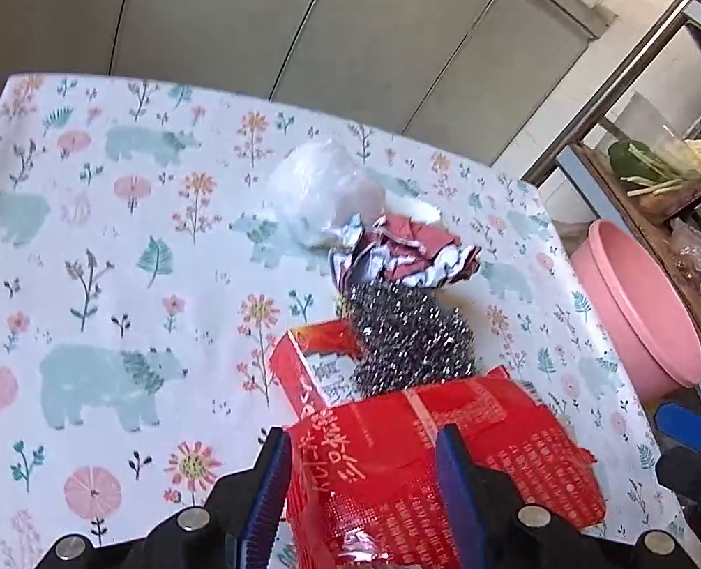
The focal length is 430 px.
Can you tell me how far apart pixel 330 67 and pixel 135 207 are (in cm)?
87.5

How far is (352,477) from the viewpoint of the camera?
0.397 ft

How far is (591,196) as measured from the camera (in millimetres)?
630

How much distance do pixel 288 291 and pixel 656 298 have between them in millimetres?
514

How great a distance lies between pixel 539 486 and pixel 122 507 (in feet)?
0.488

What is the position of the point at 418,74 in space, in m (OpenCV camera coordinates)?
(0.170, -0.550, 1.015)

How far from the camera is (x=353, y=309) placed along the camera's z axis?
18.3 centimetres

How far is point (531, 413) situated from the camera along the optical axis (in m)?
0.145

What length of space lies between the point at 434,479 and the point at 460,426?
23 millimetres

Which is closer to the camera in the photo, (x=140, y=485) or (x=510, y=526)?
(x=510, y=526)

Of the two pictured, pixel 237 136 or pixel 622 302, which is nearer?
pixel 237 136

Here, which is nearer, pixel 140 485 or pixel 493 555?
pixel 493 555

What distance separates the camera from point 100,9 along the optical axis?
2.084 ft

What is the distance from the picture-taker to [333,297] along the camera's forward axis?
0.236 meters

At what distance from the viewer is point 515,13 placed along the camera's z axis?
0.891 m

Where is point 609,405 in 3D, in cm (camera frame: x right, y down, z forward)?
(21.1, 9.4, 29.4)

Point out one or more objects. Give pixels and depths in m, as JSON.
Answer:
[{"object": "floral tablecloth", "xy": [56, 274], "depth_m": 0.169}, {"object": "red wrapper", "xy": [393, 455], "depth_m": 0.126}]

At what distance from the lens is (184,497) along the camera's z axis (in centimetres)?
13.9
